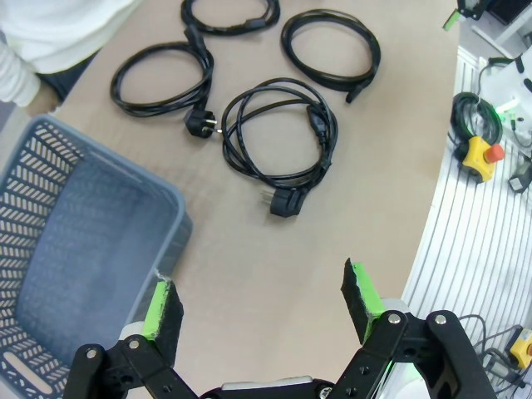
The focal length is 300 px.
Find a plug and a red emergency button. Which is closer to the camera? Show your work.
Plug: at (200, 120), depth ≈ 37.5 cm
Red emergency button: at (494, 154), depth ≈ 50.7 cm
Compare the depths: 37.5 < 50.7
Answer: plug
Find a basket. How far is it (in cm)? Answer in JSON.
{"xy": [93, 226], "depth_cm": 36.5}
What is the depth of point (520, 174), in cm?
57.9
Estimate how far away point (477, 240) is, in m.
0.567
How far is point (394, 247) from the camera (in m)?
0.399
